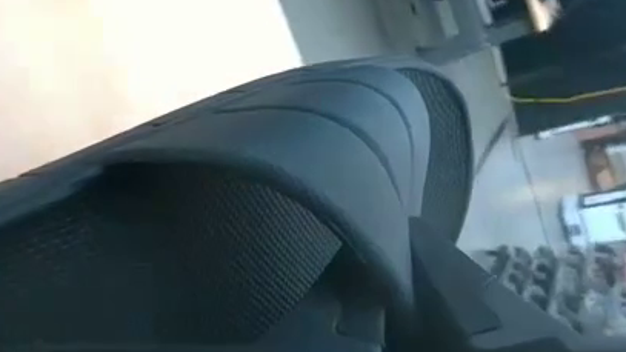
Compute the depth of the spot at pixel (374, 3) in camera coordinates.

254.0 cm

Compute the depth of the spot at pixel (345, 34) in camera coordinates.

226.2 cm

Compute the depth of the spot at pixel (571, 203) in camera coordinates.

418.4 cm

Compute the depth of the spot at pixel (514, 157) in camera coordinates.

395.9 cm

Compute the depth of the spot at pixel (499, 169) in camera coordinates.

360.9 cm

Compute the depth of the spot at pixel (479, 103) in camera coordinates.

358.6 cm

